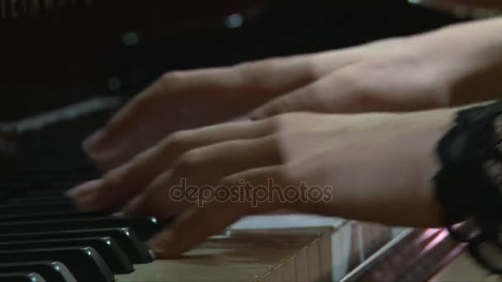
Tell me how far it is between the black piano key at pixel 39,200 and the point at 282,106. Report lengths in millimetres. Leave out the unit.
147
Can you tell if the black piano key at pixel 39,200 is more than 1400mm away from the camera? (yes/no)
No.
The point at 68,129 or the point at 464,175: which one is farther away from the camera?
point at 68,129
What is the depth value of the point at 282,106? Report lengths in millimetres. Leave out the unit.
625
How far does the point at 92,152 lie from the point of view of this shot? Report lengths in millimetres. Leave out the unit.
710
